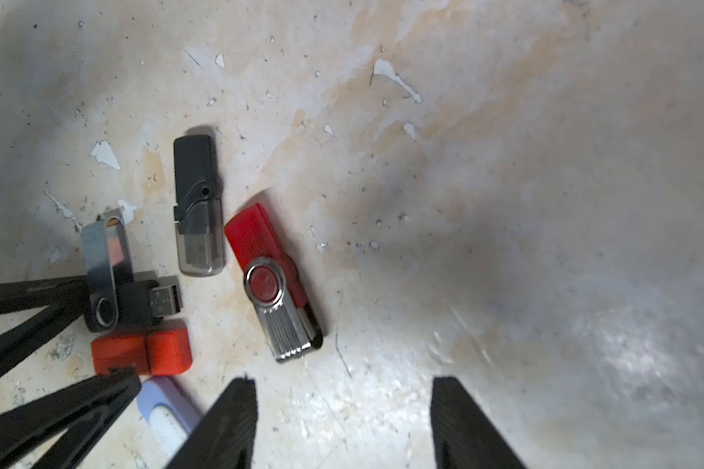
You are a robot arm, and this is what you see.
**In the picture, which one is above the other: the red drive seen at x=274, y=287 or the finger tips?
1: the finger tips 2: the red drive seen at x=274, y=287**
2

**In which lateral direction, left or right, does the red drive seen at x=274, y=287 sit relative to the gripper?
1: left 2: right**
1

